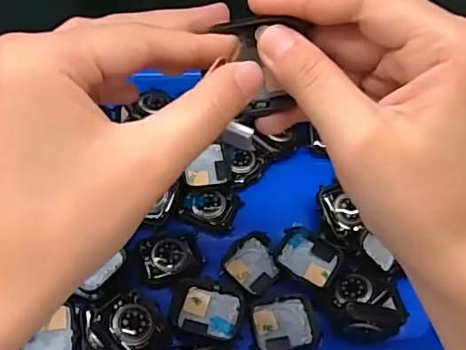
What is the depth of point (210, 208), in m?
0.363
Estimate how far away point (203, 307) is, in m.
0.318
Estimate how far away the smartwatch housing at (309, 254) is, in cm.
35.0
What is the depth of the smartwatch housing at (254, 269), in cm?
34.8
